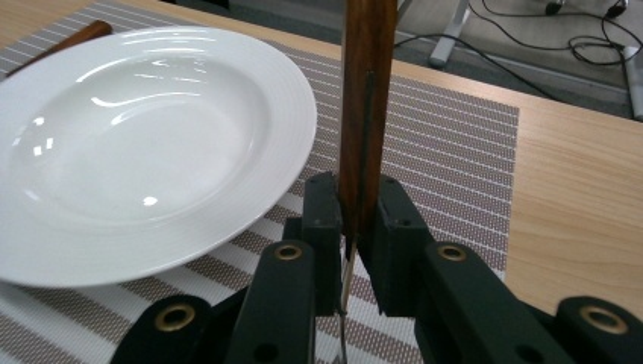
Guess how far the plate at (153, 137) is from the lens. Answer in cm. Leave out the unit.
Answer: 22.6
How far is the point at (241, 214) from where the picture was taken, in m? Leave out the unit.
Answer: 0.161
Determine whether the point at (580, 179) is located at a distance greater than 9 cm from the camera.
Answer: Yes
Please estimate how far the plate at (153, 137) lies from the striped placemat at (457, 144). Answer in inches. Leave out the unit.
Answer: 8.3
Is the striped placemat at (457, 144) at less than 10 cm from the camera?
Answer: No
